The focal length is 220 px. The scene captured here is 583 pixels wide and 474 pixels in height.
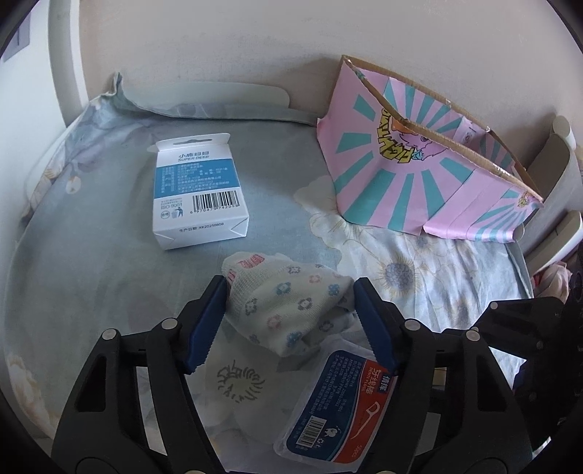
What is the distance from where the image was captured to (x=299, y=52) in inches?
8.24

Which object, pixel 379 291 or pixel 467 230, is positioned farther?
pixel 467 230

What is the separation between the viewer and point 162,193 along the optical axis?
13.2 cm

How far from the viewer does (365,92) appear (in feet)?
0.49

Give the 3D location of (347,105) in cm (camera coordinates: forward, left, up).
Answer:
(18.6, -5.0, 11.2)

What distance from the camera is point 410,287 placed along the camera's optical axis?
159 millimetres

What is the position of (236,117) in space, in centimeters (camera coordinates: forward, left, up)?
(24.7, 7.0, 13.3)

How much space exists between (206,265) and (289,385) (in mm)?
89

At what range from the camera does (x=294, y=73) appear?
232mm

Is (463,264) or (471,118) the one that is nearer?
(463,264)

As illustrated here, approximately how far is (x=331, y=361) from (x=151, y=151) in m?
0.23

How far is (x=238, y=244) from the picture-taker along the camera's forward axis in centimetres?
15.1

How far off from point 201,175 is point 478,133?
0.41 m

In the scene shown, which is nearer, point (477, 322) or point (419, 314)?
point (477, 322)

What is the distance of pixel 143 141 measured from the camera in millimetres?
194

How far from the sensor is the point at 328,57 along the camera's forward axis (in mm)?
215

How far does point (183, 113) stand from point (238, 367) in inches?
10.57

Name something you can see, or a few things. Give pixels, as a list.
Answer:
- floral cloth (91,274)
